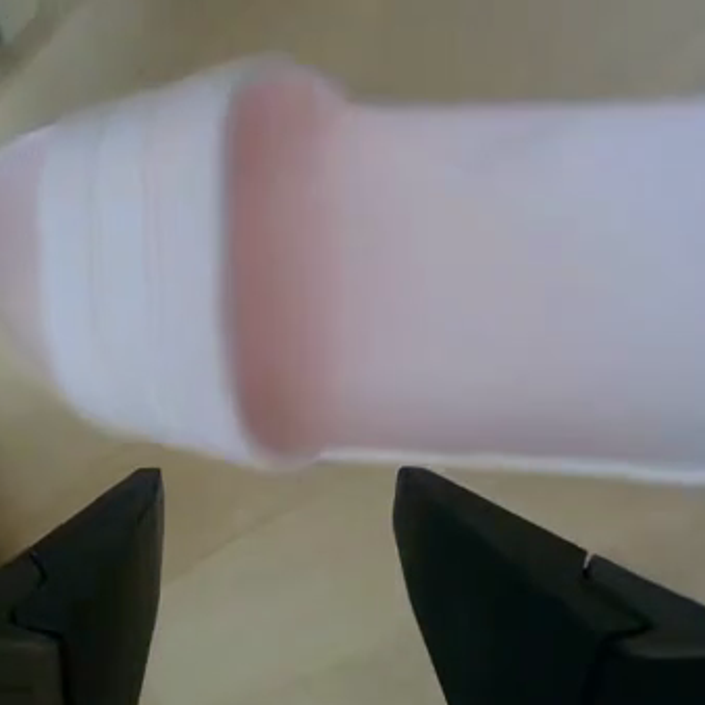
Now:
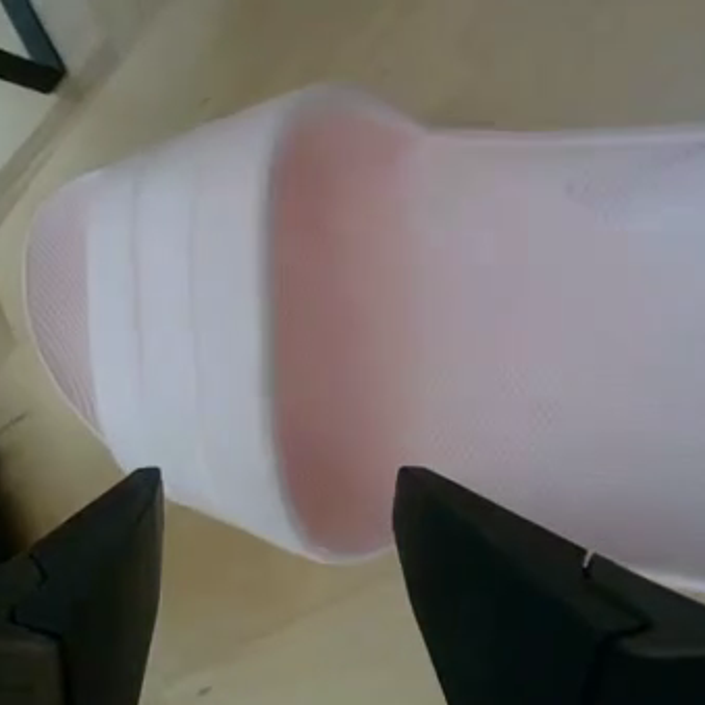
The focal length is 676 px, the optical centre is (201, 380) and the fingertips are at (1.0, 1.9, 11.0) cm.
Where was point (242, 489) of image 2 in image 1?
[201, 421]
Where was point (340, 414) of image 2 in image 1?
[283, 349]
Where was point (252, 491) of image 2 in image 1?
[211, 423]
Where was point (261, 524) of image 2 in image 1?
[219, 444]
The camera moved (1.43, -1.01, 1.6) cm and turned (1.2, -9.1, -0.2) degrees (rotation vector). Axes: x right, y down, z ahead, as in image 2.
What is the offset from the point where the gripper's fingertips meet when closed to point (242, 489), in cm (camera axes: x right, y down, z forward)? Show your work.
In image 1: (201, 421)
Lens distortion: small
Without the rotation = (201, 421) rotated by (-1.2, 9.1, 0.2) degrees = (309, 436)
Disparity in x = 309 − 242 = 67 px
Pixels from centre = 309 − 201 = 108 px
Depth = (focal length × move right − pixels from centre × move ahead) ÷ disparity = (676 × 1.43 − 108 × 1.6) ÷ 67 = (966.68 − 172.8) ÷ 67 = 793.88 ÷ 67 = 11.8 cm
Right of the camera = (x − centre x) × depth ÷ focal length = (242 − 201) × 11.8 ÷ 676 = 0.7 cm
Down from the camera = (y − centre y) × depth ÷ focal length = (489 − 380) × 11.8 ÷ 676 = 1.9 cm
Offset = (right, down, depth) − fingertips = (0.7, 1.9, 11.8) − (1.0, 1.9, 11.0) = (-0.3, 0.0, 0.8) cm
Between the fingers? maybe
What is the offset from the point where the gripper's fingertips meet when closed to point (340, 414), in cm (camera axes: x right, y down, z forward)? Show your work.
In image 1: (283, 349)
Lens distortion: small
Without the rotation = (283, 349) rotated by (-1.2, 9.1, 0.2) degrees = (395, 363)
Disparity in x = 395 − 340 = 55 px
Pixels from centre = 395 − 201 = 194 px
Depth = (focal length × move right − pixels from centre × move ahead) ÷ disparity = (676 × 1.43 − 194 × 1.6) ÷ 55 = (966.68 − 310.4) ÷ 55 = 656.28 ÷ 55 = 11.9 cm
Right of the camera = (x − centre x) × depth ÷ focal length = (340 − 201) × 11.9 ÷ 676 = 2.4 cm
Down from the camera = (y − centre y) × depth ÷ focal length = (414 − 380) × 11.9 ÷ 676 = 0.6 cm
Offset = (right, down, depth) − fingertips = (2.4, 0.6, 11.9) − (1.0, 1.9, 11.0) = (1.4, -1.3, 0.9) cm
Between the fingers? maybe
